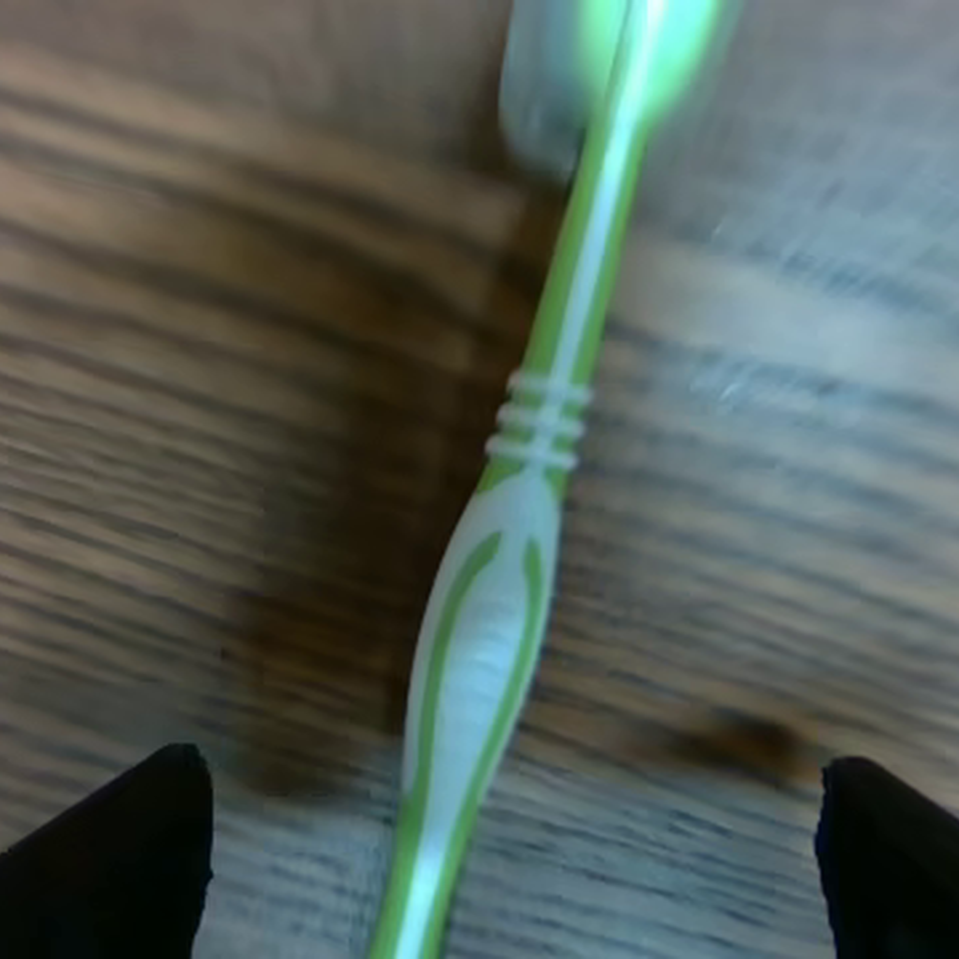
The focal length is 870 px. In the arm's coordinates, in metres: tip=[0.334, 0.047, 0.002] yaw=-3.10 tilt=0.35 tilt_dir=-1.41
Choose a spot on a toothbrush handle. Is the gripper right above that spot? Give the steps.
Toothbrush handle: at (480, 635)
Spot straight below the gripper: (518, 749)
Error right in the picture ≈ -0.003 m
Error up in the picture ≈ 0.019 m
Picture right, in the arm's axes = (cos(yaw), sin(yaw)) = (cos(-3.10), sin(-3.10)) = (-0.999, -0.042)
Picture up, in the arm's axes = (-sin(yaw), cos(yaw)) = (0.042, -0.999)
Move = error right × picture right + error up × picture up = -0.003 × (-0.999, -0.042) + 0.019 × (0.042, -0.999) = (0.004, -0.019) m
Target = tip + move = (0.334, 0.047) + (0.004, -0.019) = (0.338, 0.028) m
Distance to move = √(0.004² + (-0.019)²) = 0.019 m
Lined up (within 0.02 m)? 0.019 < 0.02, so yes
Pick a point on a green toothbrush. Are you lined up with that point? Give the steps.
Green toothbrush: at (640, 41)
Spot straight below the gripper: (518, 749)
Error right in the picture ≈ 0.011 m
Error up in the picture ≈ 0.078 m
Picture right, in the arm's axes = (cos(yaw), sin(yaw)) = (cos(-3.10), sin(-3.10)) = (-0.999, -0.042)
Picture up, in the arm's axes = (-sin(yaw), cos(yaw)) = (0.042, -0.999)
Move = error right × picture right + error up × picture up = 0.011 × (-0.999, -0.042) + 0.078 × (0.042, -0.999) = (-0.008, -0.078) m
Target = tip + move = (0.334, 0.047) + (-0.008, -0.078) = (0.326, -0.031) m
Distance to move = √((-0.008)² + (-0.078)²) = 0.078 m
Lined up (within 0.02 m)? 0.078 ≥ 0.02, so no
